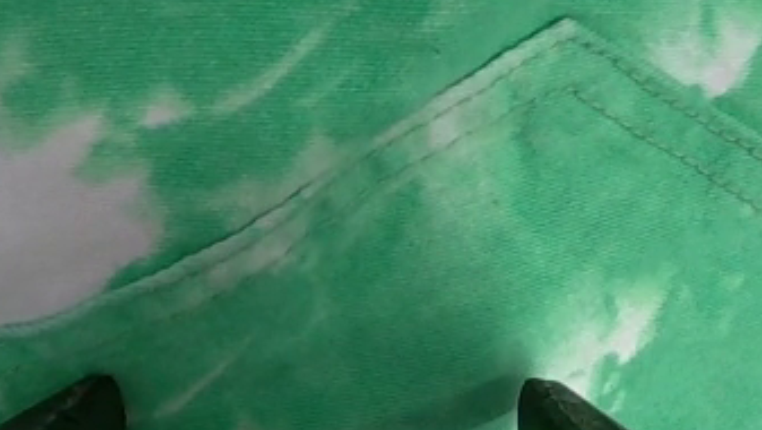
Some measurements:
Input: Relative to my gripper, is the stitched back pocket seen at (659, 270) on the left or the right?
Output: Right.
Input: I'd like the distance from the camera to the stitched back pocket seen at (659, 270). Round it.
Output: Roughly 15 centimetres.
